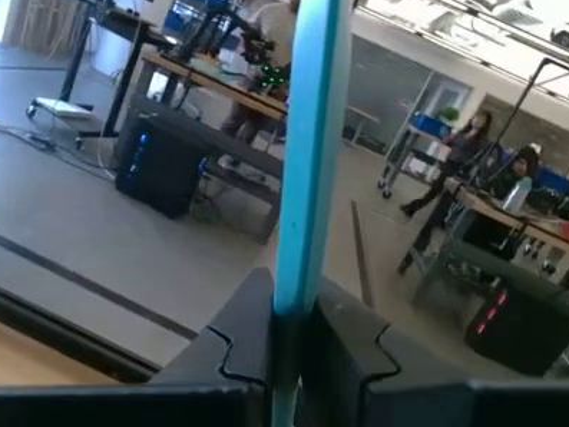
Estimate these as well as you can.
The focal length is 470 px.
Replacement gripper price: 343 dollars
For this image, determine the depth of point 460,58. Use m. Roughly is fine.
4.9m

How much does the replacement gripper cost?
343 dollars

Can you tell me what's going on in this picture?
A dark gripper holds up a long light-blue object in a tilted view of a workshop-like room with tables, equipment and people in the background.

How far does point 161,271 lie from the point of view of this shot? Use m. Roughly is fine.
2.3m

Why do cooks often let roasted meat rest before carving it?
Resting helps the meat keep more of its juices when it is cut.

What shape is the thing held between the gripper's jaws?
It is long and narrow, like a slightly curved strip.

Is point 102,202 nearer to the camera than the clamped light-blue utensil at 317,118, or the other way round?
The clamped light-blue utensil at 317,118

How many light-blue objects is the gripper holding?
Just one

Let me know whether point 351,410 is farther from the camera than 0.1m. (Y/N)
N

